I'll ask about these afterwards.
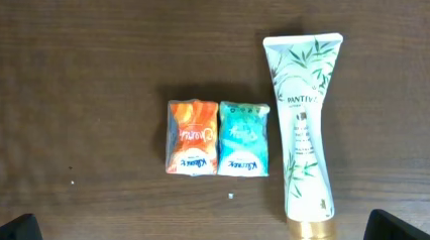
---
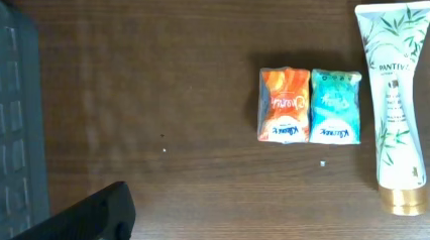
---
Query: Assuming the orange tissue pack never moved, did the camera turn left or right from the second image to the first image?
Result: right
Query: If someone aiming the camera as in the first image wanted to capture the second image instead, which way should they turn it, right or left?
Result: left
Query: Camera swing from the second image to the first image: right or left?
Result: right
